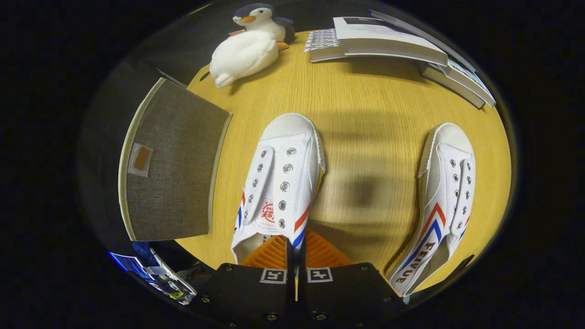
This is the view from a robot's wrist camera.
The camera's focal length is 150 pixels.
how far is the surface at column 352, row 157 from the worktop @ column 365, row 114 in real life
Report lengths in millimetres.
78 millimeters
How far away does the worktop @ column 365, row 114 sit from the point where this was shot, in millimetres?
183 millimeters
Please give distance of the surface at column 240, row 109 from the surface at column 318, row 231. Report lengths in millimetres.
282 millimeters
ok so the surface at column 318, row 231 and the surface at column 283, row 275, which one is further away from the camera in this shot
the surface at column 318, row 231
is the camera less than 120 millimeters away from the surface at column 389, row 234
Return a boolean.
false
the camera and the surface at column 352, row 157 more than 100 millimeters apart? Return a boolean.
true
